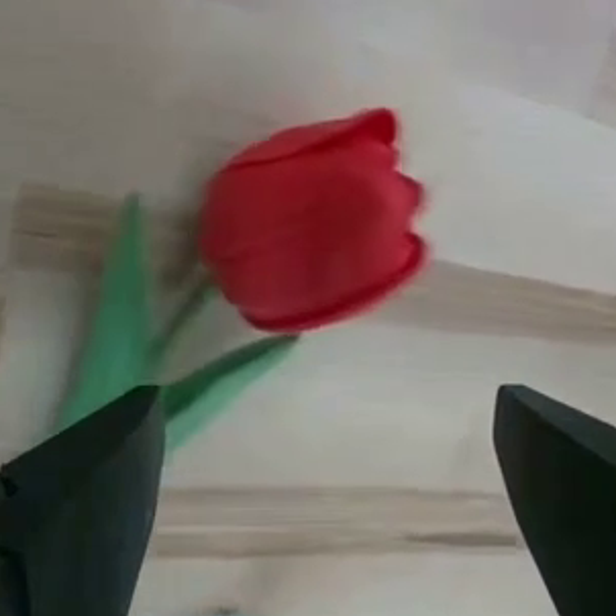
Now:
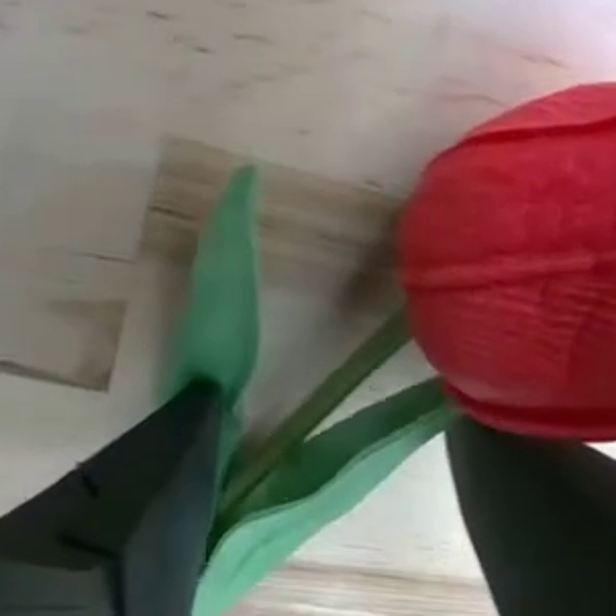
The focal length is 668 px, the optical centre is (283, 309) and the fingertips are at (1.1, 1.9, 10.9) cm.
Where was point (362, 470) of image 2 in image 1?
[208, 400]
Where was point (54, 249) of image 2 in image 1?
out of view
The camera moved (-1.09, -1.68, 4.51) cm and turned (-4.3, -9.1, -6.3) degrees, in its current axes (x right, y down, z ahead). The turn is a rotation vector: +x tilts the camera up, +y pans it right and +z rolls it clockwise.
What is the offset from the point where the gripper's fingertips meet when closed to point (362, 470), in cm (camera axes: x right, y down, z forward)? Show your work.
Match in image 1: (208, 400)
Lens distortion: small
With the camera's turn undone = (208, 400) rotated by (4.3, 9.1, 6.3) degrees = (308, 346)
Shift in y = 346 − 470 = -124 px
Pixels from centre = 346 − 309 = 37 px
Depth = (focal length × move down − pixels from centre × move ahead) / shift = (668 × (-1.68) − 37 × 4.51) / (-124) = (-1122.24 − 166.87) / (-124) = -1289.11 / (-124) = 10.4 cm
Right of the camera = (x − centre x) × depth / focal length = (362 − 283) × 10.4 / 668 = 1.2 cm
Down from the camera = (y − centre y) × depth / focal length = (470 − 309) × 10.4 / 668 = 2.5 cm
From the fingertips = (right, down, depth) − fingertips = (1.2, 2.5, 10.4) − (1.1, 1.9, 10.9) = (0.1, 0.6, -0.5) cm
If I closed now, would that point be between the fingertips? yes
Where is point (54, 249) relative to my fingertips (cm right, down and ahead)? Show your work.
Match in image 1: out of view, so can't triangulate
Depth ≈ 9.1 cm
Right of the camera = (x − centre x) × depth / focal length = (54 − 283) × 9.1 / 668 = -3.1 cm
Down from the camera = (y − centre y) × depth / focal length = (249 − 309) × 9.1 / 668 = -0.8 cm
From the fingertips = (right, down, depth) − fingertips = (-3.1, -0.8, 9.1) − (1.1, 1.9, 10.9) = (-4.2, -2.7, -1.8) cm
If I closed now, would that point be between the fingertips? no
